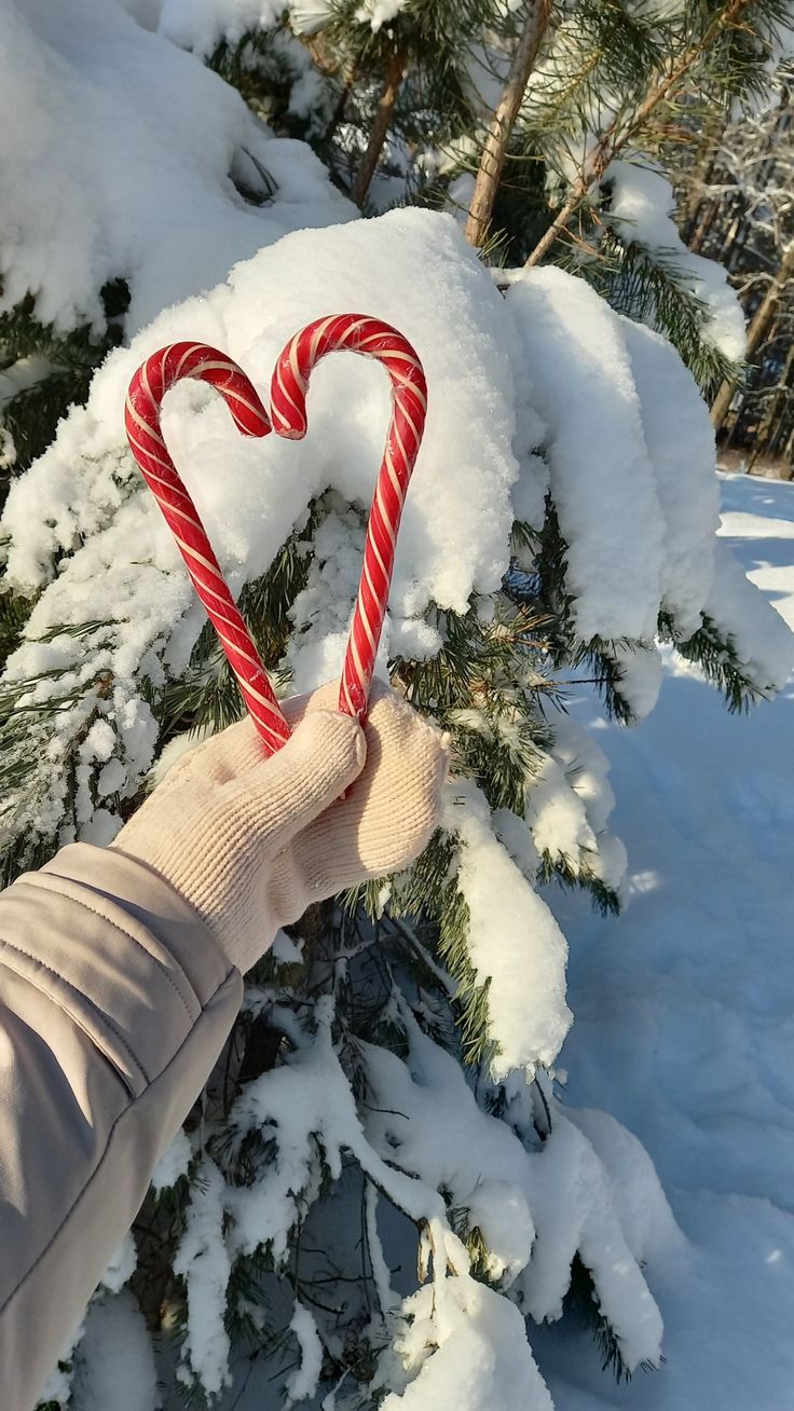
measured depth of the surface at (x=166, y=193): 50.9 centimeters.
the white knitted mitten distance from lens: 35.4 centimeters.
the surface at (x=250, y=551) vs the surface at (x=556, y=299) farther: The surface at (x=556, y=299).
the surface at (x=45, y=661) depth estimate: 37.4 centimeters.
dist the white knitted mitten at (x=292, y=816) to the surface at (x=166, y=193): 32.8 centimeters.
line length the surface at (x=556, y=299) to the surface at (x=250, y=551): 19.6 centimeters.
